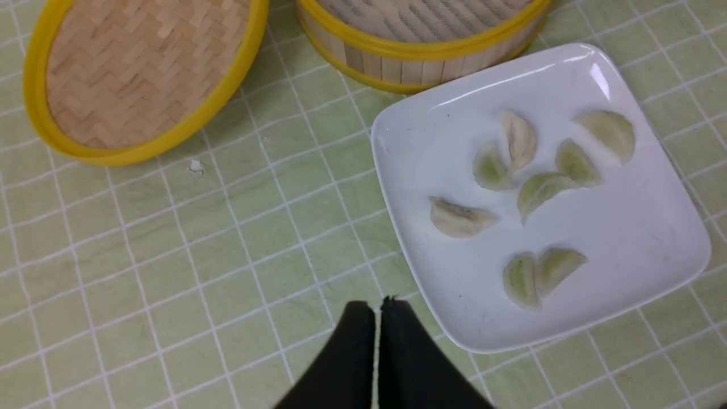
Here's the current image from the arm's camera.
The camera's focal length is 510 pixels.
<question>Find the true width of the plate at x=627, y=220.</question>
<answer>238 millimeters</answer>
